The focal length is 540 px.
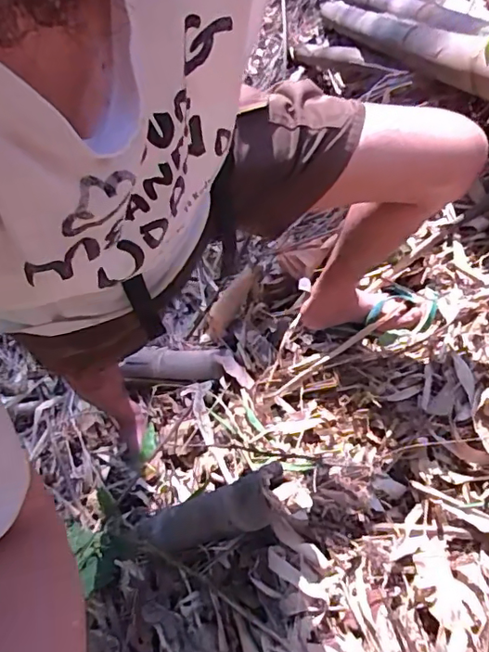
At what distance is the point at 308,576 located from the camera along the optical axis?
0.726 metres

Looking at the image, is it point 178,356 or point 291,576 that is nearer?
point 291,576

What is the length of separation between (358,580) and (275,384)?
19.23 inches

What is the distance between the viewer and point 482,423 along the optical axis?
0.723 m

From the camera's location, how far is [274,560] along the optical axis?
0.753 meters

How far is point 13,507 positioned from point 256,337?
3.083 ft

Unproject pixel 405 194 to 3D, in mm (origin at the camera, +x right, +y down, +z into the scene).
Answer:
(216, -178, 725)

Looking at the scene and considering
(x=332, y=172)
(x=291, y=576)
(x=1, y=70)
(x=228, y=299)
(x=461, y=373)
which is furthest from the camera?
(x=228, y=299)

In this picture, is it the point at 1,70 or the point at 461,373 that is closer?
the point at 1,70

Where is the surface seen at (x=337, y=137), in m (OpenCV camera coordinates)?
(0.108, -0.219, 0.624)

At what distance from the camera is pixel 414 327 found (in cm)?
98.3

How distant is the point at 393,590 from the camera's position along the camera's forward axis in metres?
0.699

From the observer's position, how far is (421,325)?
3.228 ft

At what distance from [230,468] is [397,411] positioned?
0.332m

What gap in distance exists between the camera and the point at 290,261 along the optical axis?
47.45 inches

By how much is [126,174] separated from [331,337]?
0.810 meters

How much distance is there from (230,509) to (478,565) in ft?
1.068

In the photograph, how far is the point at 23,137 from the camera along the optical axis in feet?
0.741

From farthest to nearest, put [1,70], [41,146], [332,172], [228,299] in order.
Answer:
1. [228,299]
2. [332,172]
3. [41,146]
4. [1,70]

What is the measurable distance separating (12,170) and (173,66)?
0.127 metres

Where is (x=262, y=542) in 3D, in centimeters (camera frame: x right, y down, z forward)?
(2.7, 33.6, 83.4)

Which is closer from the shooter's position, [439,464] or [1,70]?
[1,70]

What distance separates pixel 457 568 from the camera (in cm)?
68.7
